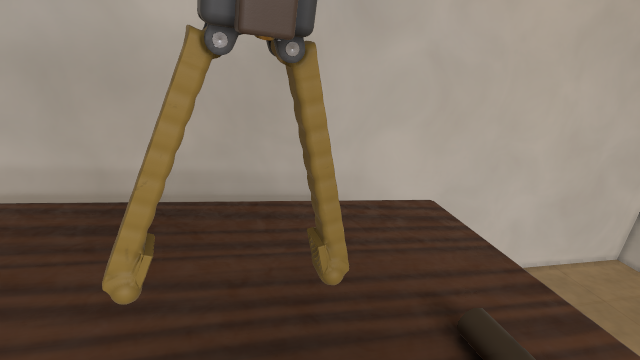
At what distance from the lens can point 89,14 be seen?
4.009 feet

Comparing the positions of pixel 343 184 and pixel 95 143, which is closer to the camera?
pixel 95 143

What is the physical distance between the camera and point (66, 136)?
1.33 metres

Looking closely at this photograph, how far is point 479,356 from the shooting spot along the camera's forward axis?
0.52 m

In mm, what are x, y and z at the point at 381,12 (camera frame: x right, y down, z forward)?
(236, -643, 1512)

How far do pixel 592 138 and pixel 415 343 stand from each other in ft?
7.12

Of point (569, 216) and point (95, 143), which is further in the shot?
point (569, 216)

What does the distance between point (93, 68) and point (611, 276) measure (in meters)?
2.96

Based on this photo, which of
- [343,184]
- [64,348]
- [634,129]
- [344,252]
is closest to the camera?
[344,252]

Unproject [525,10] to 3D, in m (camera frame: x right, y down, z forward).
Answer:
(0.892, -0.736, 1.711)

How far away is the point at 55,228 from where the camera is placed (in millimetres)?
651

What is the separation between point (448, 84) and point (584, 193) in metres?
1.25

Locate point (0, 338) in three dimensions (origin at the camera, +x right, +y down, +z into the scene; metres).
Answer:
(-0.353, 0.175, 0.436)

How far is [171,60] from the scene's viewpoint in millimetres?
1344

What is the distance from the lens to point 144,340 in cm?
46.2

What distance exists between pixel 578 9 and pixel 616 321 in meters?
1.55

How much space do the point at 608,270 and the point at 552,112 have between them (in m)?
1.26

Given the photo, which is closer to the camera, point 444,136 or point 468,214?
point 444,136

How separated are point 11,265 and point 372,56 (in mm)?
1349

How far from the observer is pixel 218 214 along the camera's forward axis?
2.548 ft

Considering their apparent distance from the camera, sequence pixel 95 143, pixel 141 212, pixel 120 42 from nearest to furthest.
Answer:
pixel 141 212 < pixel 120 42 < pixel 95 143

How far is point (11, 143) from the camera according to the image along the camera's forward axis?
1.29 metres

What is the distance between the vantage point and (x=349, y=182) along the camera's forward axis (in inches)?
69.35
